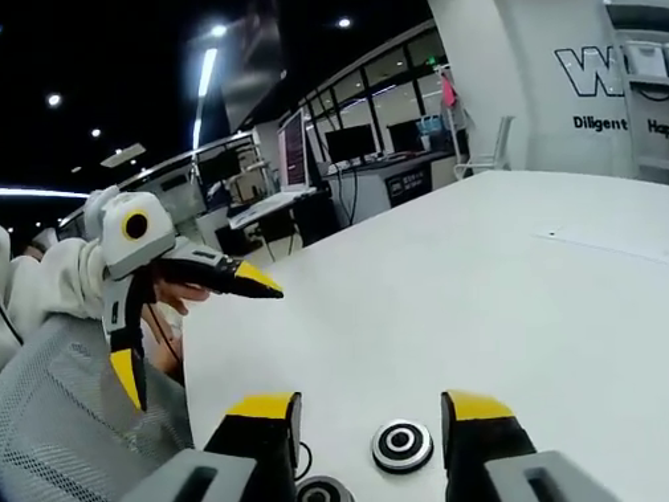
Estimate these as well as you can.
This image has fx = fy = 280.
The range offset of the spot at [188, 129] beyond the spot at [391, 126] is 1.1 metres.
Comparing how far the spot at [350, 65] and the spot at [282, 454] are from the camera, the nearer is the spot at [282, 454].
The z-distance from the camera to the spot at [408, 115] is 3.6 metres.
The 3D distance between the spot at [408, 115] and the spot at [350, 65] comes to 1.4 metres.
Straight-line distance, the spot at [231, 269] to the spot at [188, 129]: 5.6 metres.
Of the two, the spot at [576, 413] and the spot at [231, 269], the farther is the spot at [231, 269].
